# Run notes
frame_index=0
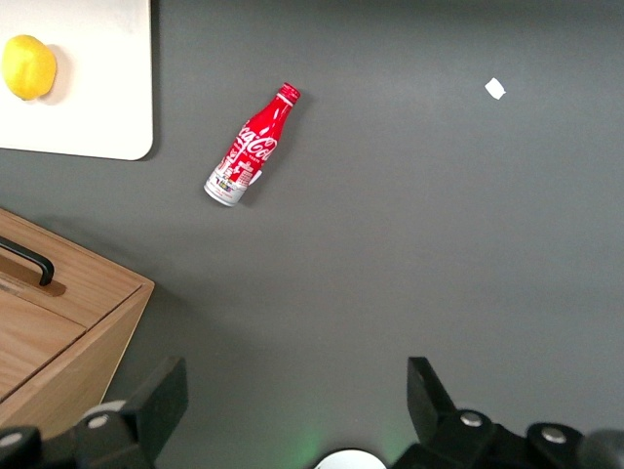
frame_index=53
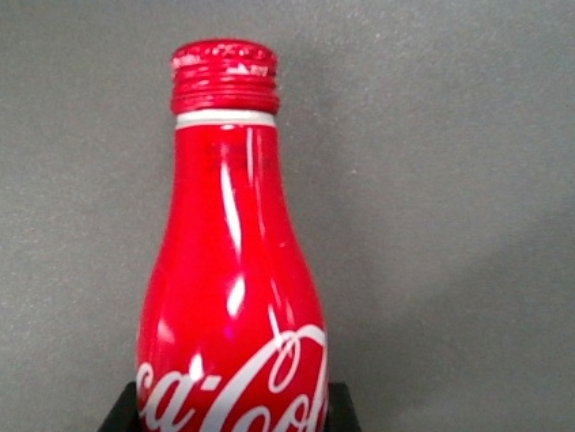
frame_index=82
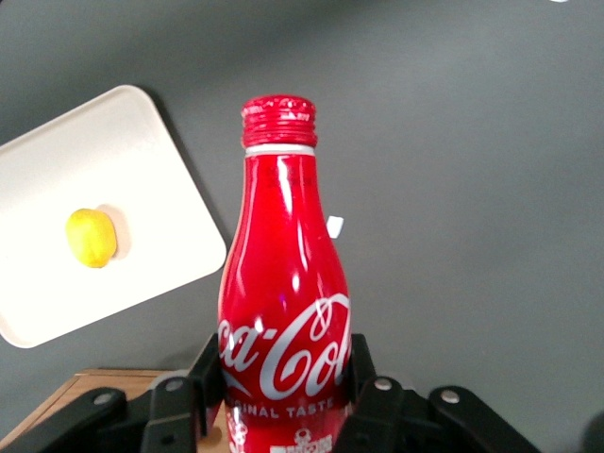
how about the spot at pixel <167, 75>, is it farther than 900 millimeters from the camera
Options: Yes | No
No
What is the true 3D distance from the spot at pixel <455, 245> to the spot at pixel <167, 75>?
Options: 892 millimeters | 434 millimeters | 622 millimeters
434 millimeters
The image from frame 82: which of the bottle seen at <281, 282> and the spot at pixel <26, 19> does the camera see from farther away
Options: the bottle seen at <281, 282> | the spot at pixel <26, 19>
the spot at pixel <26, 19>
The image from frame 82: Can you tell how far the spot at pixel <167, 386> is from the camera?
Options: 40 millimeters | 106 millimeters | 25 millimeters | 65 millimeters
106 millimeters
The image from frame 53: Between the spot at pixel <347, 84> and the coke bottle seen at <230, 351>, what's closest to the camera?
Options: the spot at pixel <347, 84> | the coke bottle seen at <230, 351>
the coke bottle seen at <230, 351>
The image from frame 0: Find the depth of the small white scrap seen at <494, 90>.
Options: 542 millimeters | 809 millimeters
542 millimeters
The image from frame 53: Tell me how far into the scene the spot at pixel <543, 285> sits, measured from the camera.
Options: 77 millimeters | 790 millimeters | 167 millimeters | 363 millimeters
167 millimeters
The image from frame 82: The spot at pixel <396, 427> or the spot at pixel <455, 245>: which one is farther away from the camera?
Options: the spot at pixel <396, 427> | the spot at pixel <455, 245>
the spot at pixel <455, 245>
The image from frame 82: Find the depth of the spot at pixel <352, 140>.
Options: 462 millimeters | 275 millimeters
462 millimeters
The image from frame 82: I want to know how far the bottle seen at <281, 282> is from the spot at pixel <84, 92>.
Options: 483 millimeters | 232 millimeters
483 millimeters
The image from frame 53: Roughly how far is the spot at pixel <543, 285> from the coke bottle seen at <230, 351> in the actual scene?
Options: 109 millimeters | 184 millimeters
109 millimeters
